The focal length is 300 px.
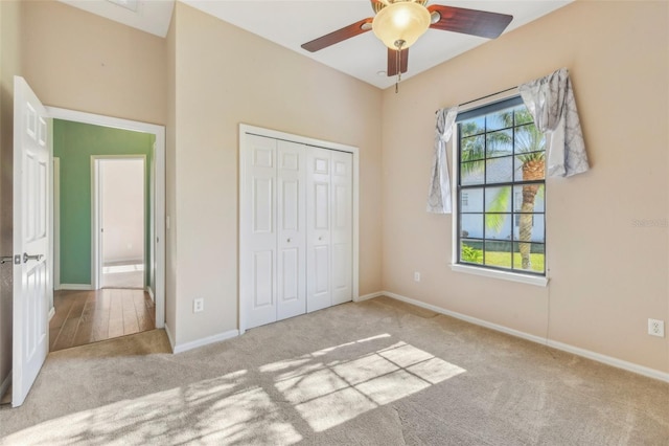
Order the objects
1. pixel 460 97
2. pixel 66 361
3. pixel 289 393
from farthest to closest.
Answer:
pixel 460 97
pixel 66 361
pixel 289 393

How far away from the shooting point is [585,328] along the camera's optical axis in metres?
2.51

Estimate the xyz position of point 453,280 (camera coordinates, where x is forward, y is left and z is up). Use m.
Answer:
(3.47, -1.38, -0.66)

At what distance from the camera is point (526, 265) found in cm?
295

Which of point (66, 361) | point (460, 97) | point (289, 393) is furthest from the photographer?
point (460, 97)

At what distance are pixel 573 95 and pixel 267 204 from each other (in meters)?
2.94

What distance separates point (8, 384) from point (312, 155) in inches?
123

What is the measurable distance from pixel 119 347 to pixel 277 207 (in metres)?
1.91

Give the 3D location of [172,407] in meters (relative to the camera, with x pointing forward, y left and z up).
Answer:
(1.85, 1.00, -1.14)

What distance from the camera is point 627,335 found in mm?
2303

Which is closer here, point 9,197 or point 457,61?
point 9,197

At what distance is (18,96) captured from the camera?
1.84 m

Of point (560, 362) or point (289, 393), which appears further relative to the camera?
point (560, 362)

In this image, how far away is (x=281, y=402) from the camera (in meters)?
1.91

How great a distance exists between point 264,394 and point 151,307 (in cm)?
261

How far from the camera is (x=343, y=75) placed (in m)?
3.83

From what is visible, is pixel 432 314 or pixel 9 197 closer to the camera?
pixel 9 197

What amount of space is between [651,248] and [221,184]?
351 cm

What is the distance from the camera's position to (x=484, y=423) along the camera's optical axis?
1.72m

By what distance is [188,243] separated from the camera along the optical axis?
2660 millimetres

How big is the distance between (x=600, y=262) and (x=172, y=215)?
3.66 m

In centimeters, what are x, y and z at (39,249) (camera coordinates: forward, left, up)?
(218, 216, -19)

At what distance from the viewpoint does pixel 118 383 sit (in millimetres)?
2102
